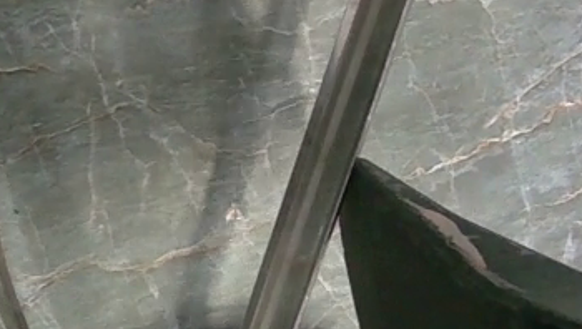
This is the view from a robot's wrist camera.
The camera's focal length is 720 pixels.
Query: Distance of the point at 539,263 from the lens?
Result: 101 mm.
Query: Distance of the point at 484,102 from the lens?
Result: 182 mm.
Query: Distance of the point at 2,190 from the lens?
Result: 150 mm.
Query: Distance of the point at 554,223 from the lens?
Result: 208 mm.
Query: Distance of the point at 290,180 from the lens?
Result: 174 mm.
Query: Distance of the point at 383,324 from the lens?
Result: 130 mm.
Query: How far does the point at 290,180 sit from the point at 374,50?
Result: 36 mm.
